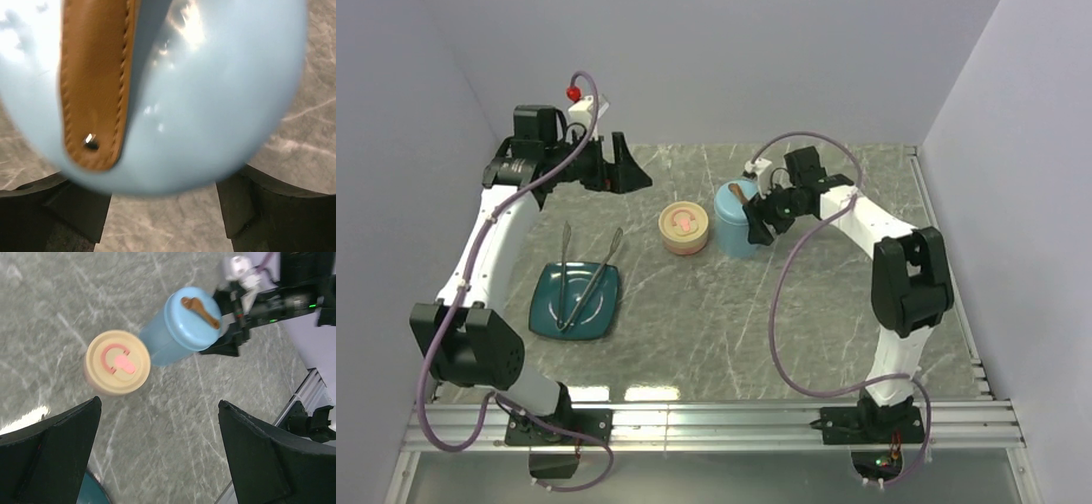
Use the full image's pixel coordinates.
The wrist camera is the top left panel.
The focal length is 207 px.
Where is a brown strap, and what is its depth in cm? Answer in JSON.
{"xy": [94, 84], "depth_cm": 5.7}
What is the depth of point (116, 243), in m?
0.264
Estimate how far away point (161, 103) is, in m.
0.062
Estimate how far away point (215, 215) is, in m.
0.237
